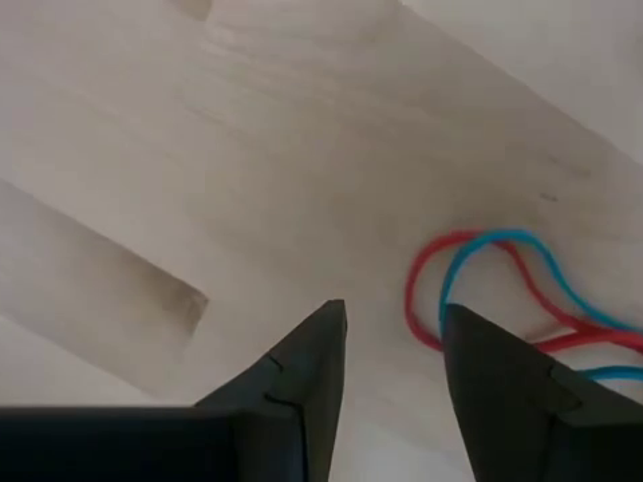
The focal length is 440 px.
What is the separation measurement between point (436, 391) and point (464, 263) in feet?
0.141

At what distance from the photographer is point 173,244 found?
0.128 metres

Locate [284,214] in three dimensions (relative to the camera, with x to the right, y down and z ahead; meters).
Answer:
(-0.010, -0.007, 0.118)

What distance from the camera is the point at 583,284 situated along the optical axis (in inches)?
4.25

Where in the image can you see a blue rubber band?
[556, 319]

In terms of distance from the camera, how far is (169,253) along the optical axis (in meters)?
0.129

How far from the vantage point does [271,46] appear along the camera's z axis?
10.4cm

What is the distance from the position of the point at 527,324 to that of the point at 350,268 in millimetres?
51

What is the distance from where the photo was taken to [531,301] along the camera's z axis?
0.370 ft

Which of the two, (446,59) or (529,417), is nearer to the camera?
(529,417)

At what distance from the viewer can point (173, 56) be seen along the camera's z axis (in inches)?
4.30

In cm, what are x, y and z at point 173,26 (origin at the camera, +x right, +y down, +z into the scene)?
(-3.5, -5.1, 10.7)

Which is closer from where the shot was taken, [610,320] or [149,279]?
[610,320]

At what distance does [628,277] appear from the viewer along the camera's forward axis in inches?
4.13

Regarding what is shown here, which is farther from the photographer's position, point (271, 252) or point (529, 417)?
point (271, 252)

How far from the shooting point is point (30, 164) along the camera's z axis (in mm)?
128

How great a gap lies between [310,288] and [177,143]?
0.053 m

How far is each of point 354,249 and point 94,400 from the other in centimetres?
11.0
